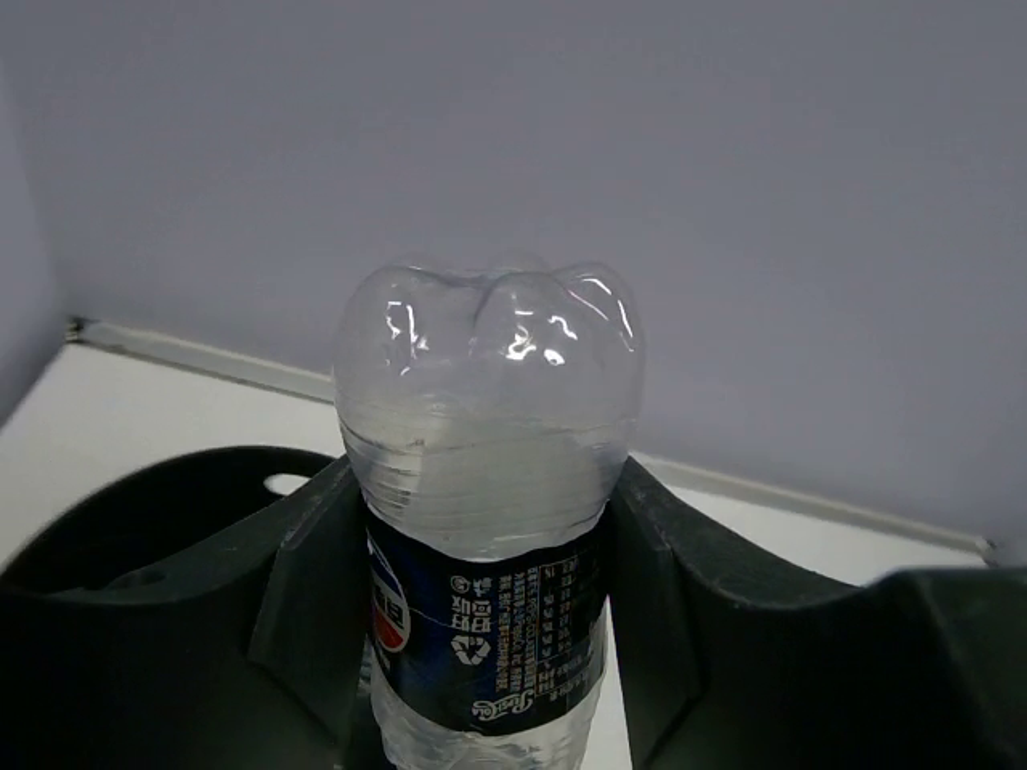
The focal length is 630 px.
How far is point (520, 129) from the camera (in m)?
0.471
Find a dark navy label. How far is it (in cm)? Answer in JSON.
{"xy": [490, 648], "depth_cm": 11.3}
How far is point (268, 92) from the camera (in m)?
0.460
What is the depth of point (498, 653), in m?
0.113
